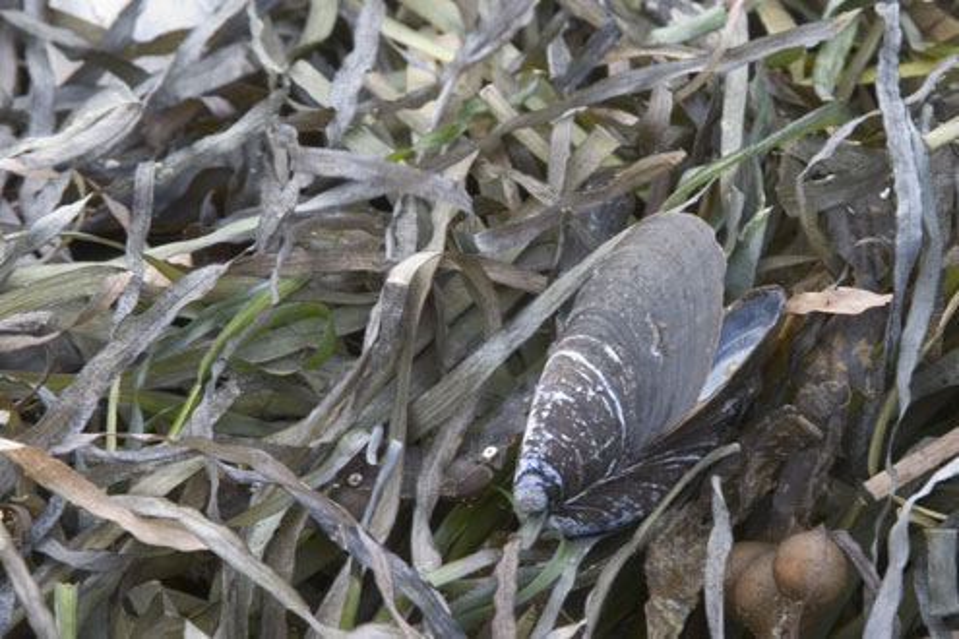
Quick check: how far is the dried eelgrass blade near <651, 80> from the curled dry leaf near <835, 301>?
7.3 centimeters

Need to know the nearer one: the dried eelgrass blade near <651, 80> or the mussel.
the mussel

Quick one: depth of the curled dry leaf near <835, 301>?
39.0 centimeters

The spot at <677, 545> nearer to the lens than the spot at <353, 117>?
yes

